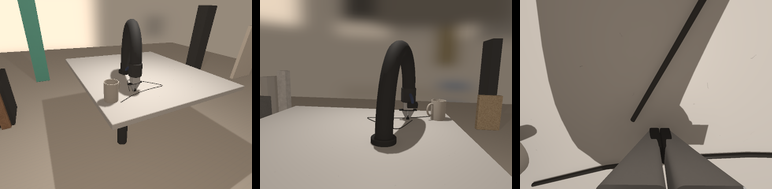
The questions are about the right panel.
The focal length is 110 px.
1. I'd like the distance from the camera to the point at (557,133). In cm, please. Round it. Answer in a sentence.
I'd say 10 cm.
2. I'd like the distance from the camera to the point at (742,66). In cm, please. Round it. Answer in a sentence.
I'd say 7 cm.
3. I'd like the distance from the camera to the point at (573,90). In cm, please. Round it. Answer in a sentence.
I'd say 8 cm.
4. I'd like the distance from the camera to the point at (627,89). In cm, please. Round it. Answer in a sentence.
I'd say 8 cm.
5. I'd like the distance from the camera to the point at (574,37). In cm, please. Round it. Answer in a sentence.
I'd say 7 cm.
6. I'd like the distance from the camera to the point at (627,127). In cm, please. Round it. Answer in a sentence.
I'd say 9 cm.
